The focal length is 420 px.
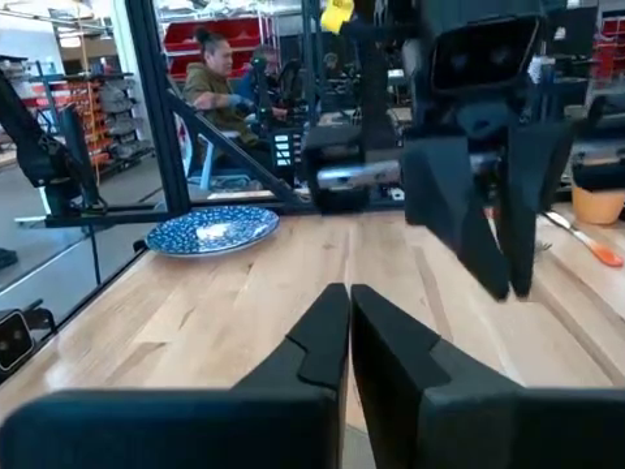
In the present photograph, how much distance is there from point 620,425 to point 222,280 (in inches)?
21.07

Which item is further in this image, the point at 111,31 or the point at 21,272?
the point at 111,31

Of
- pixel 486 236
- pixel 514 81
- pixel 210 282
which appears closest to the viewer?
pixel 486 236

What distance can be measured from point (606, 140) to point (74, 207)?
84.7 centimetres

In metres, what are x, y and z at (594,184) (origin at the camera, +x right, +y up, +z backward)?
(0.150, 0.027, -0.225)

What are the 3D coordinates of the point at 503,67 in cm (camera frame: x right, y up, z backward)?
(9.2, 8.0, -20.3)

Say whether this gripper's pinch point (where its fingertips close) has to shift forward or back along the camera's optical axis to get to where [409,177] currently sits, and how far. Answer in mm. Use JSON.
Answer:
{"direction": "forward", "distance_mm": 106}

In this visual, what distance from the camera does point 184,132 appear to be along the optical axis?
0.746 meters

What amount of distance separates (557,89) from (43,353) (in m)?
3.861

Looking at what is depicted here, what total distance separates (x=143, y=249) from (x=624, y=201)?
0.726m

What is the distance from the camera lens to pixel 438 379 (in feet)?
0.199

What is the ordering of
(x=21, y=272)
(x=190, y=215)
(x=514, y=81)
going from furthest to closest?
(x=21, y=272) > (x=190, y=215) > (x=514, y=81)

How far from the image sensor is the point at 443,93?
21.6cm

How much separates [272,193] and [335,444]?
806 millimetres

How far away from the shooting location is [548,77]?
3.353 meters

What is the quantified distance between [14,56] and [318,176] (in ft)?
15.150

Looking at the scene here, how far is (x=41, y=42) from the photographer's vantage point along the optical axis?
147.07 inches

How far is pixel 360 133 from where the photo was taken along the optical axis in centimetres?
22.1

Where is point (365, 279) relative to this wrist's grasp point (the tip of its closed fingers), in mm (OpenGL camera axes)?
(55, -37, -413)

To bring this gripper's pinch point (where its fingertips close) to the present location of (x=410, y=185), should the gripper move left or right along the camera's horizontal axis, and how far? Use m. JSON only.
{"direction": "right", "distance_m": 0.041}

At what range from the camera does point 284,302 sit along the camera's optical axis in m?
0.486

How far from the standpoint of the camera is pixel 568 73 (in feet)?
11.100

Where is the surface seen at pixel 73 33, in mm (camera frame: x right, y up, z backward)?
(-2196, 1848, -3835)

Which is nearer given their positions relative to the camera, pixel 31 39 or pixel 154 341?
pixel 154 341

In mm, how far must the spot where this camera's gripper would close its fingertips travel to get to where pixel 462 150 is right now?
125

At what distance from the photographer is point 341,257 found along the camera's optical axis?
0.590m

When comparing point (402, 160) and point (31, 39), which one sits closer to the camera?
point (402, 160)
